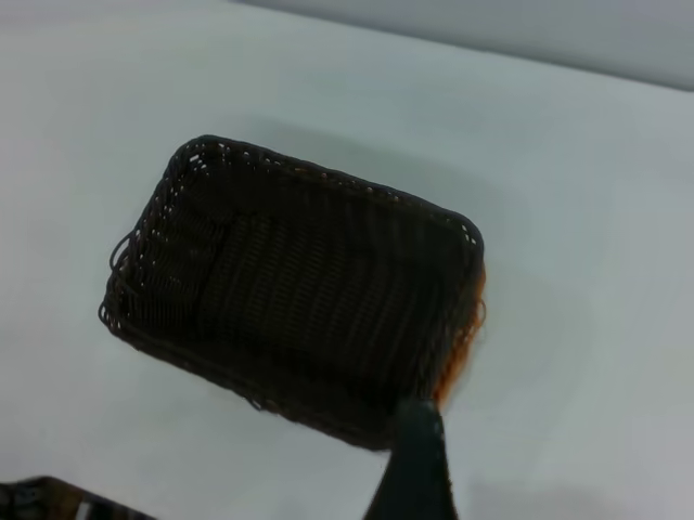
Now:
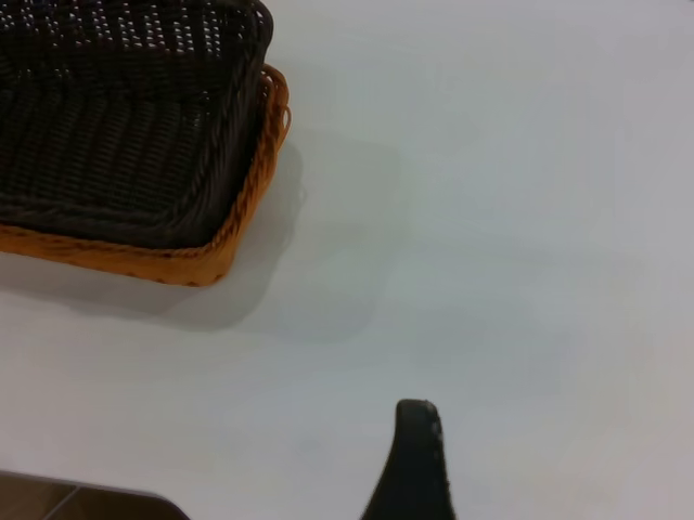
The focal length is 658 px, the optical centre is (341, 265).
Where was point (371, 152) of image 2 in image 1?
[550, 280]
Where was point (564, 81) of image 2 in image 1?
out of view
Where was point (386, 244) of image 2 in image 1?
[551, 380]
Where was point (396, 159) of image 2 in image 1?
[573, 291]
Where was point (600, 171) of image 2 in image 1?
out of view
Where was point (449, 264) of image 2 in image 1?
[608, 409]
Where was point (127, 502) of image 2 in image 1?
out of view
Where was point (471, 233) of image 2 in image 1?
[635, 381]
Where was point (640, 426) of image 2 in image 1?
out of view
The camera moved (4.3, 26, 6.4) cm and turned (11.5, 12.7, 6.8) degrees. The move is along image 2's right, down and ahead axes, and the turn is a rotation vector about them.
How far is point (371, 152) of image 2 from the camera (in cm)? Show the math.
Match in image 1: (550, 280)
Lens distortion: small
With the camera's turn undone = (550, 280) rotated by (-11.5, -12.7, -6.8) degrees = (408, 395)
Parallax in y = 395 − 152 = 243 px
Pixels from centre = 395 − 265 = 130 px
Depth = (focal length × move down − pixels from centre × move ahead) / parallax = (658 × 26 − 130 × 6.4) / 243 = (17108 − 832) / 243 = 16276 / 243 = 67.0 cm
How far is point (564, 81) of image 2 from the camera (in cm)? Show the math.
Match in image 1: out of view, so can't triangulate
Depth by eye ≈ 71.8 cm
